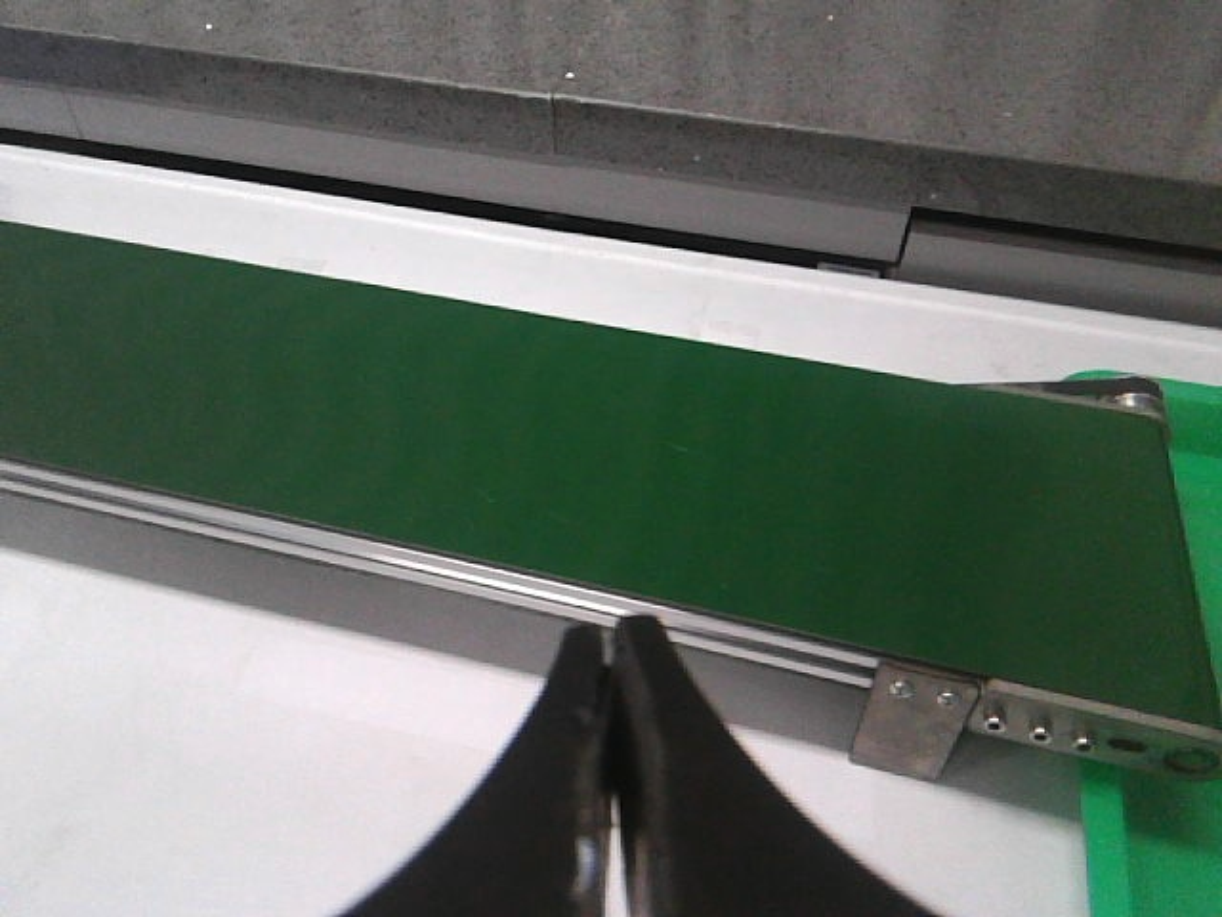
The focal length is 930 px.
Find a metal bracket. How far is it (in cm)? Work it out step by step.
Location: (913, 717)
Opposite edges: (867, 705), (958, 735)
Size in the image = √((958 − 867)² + (735 − 705)²) = 96 px
Physical size ≈ 3.2 cm
Distance from the camera = focal length × physical size ÷ size in the image = 930 × 3.2 ÷ 96 = 31.0 cm
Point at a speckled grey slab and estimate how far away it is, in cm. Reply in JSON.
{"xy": [1072, 115], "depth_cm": 50.4}
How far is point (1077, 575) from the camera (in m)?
0.33
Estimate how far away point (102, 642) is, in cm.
39.8
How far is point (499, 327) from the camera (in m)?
0.43
